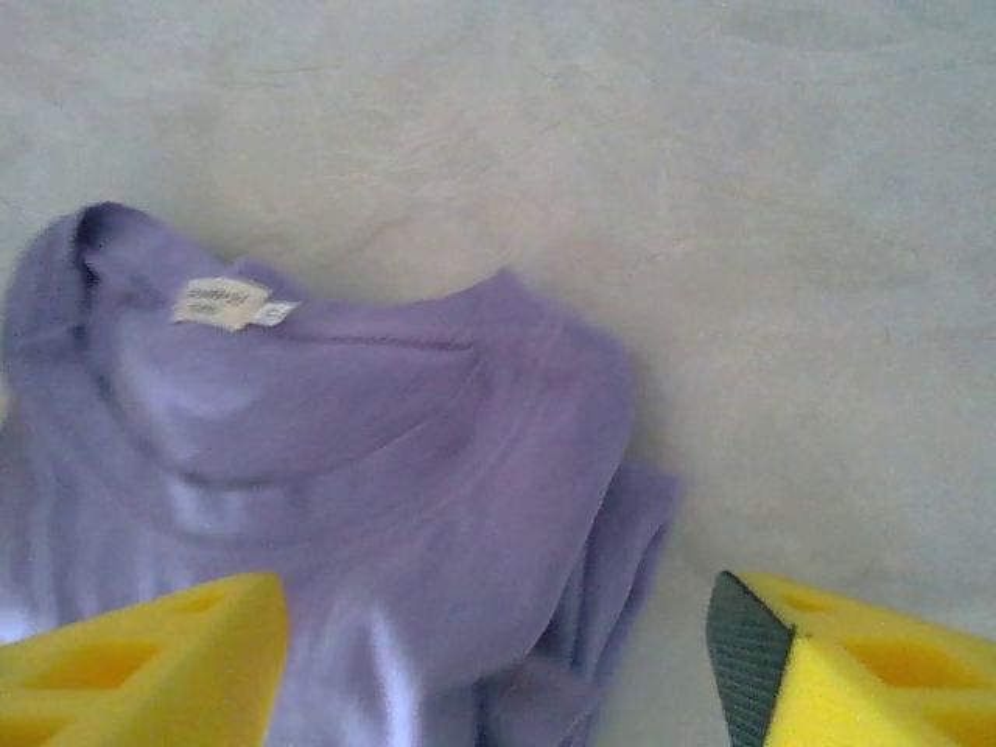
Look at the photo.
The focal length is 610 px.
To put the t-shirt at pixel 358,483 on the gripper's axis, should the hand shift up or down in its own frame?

down

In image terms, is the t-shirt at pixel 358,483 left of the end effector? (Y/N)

Y

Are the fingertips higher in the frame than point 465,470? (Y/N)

N

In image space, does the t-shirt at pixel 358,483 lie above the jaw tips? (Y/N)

Y

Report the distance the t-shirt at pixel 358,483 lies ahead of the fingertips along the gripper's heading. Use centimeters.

6.8

